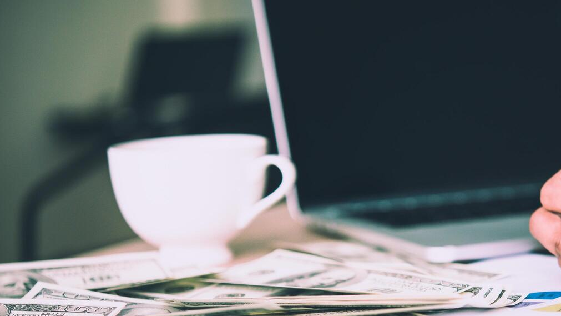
gripper aperture needed for the white coffee cup? [centimetres] Digits only.
=> 9.9
Can you see whether the white coffee cup or the laptop keyboard is farther from the camera?
=> laptop keyboard
